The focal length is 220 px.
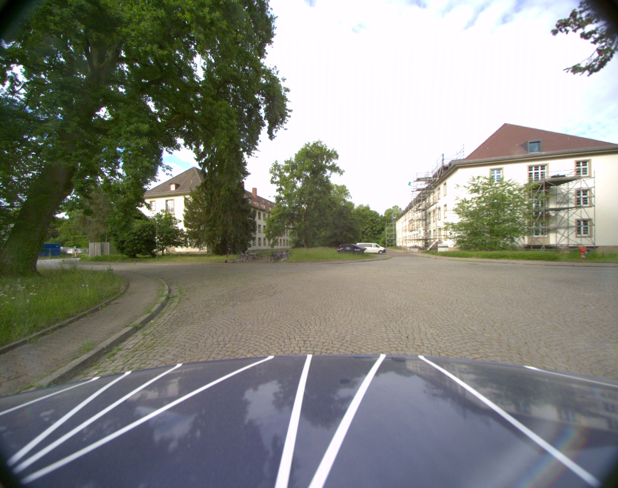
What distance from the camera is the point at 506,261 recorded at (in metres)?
18.0

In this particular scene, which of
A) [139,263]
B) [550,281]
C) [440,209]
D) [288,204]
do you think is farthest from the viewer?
[288,204]

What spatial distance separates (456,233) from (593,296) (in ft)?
70.8

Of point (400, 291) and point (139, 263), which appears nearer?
point (400, 291)

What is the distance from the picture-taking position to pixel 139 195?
7446 millimetres

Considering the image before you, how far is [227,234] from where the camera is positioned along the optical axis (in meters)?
27.1

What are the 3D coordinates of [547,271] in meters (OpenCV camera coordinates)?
(12.47, 1.35, 11.41)

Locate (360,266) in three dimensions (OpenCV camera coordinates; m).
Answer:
(3.64, 1.42, 15.81)

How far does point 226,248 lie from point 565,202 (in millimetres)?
43204

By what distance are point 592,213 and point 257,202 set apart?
193 feet

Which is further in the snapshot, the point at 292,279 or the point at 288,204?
the point at 288,204

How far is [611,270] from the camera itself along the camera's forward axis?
1165 centimetres

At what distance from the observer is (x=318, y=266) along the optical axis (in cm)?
1634

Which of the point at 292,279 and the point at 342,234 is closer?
the point at 292,279

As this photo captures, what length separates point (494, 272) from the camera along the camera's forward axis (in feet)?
38.2

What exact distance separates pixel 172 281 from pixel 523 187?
31671 millimetres

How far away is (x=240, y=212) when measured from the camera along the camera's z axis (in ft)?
97.4

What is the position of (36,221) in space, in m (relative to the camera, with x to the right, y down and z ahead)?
(-12.75, -1.15, 10.10)

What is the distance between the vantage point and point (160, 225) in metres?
29.1

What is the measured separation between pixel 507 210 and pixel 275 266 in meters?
24.1

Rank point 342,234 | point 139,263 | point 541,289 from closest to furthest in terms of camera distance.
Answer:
point 541,289
point 139,263
point 342,234

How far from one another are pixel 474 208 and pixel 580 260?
891 centimetres

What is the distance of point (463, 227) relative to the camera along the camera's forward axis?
28741mm
